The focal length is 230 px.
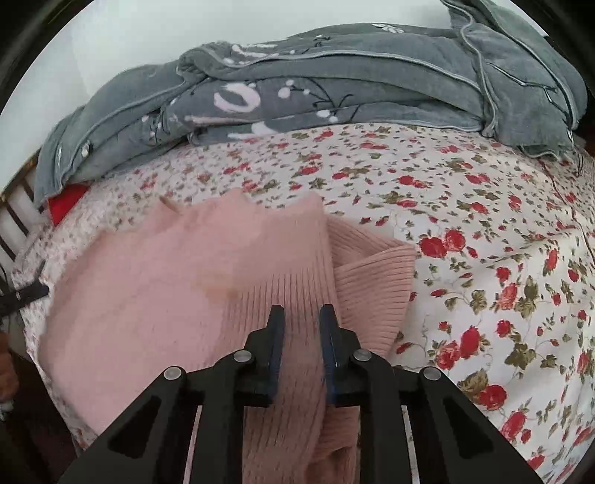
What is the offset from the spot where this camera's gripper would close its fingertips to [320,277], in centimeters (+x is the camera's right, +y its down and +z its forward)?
(1.0, -2.3, 0.3)

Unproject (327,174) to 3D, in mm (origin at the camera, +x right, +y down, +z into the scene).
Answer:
(31, -95, 261)

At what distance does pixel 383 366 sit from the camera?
7.0 cm

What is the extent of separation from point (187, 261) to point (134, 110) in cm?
50.9

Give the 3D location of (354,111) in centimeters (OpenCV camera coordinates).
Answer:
(8.9, -24.3, 33.0)

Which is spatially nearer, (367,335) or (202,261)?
(367,335)

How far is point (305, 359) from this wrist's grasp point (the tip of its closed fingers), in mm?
31

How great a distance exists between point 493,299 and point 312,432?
0.135 meters

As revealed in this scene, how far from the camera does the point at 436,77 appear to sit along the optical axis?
0.241 m

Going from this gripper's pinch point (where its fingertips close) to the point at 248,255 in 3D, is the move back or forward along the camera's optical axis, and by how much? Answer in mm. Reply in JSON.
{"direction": "forward", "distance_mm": 40}

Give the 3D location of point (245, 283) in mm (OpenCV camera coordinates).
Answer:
(-38, 19, 149)

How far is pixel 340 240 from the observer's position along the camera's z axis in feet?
0.551

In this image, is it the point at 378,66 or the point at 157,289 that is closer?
the point at 157,289

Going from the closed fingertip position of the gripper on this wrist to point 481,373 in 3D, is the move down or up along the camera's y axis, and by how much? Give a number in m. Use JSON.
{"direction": "down", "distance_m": 0.033}

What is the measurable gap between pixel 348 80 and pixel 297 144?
0.480ft

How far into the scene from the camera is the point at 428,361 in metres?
0.101

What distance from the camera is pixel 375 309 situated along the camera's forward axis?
123 mm

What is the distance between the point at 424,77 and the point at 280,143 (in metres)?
0.274

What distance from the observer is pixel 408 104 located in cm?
30.6

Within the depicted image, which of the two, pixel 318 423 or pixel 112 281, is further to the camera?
pixel 112 281

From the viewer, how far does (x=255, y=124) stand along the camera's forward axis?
38.4 centimetres

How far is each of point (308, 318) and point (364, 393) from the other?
0.184 feet

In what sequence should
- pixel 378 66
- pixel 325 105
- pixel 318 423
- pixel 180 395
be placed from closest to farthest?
pixel 180 395 < pixel 318 423 < pixel 378 66 < pixel 325 105

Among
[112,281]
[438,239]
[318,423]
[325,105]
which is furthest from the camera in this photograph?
[325,105]

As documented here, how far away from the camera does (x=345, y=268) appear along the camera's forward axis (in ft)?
0.476

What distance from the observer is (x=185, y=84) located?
365 mm
